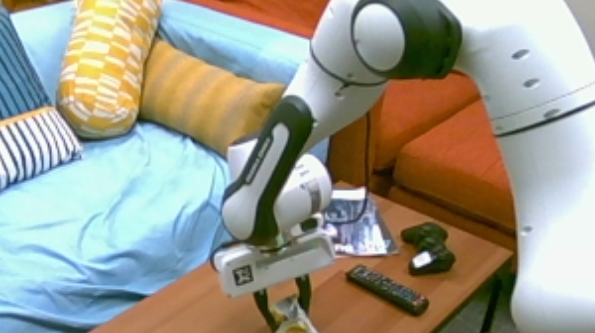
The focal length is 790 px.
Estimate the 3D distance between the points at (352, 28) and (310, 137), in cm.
14.7
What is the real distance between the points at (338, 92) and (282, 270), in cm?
40.4
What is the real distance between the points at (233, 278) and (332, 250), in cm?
17.3
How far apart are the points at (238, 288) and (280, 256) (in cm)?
8.6
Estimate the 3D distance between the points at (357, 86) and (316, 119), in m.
0.065
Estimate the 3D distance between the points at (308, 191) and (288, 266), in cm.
19.6
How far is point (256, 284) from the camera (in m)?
1.298
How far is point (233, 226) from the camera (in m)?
1.126
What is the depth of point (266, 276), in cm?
129.8
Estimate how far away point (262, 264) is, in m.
1.291
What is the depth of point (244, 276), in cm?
128.8
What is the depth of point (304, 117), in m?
0.980
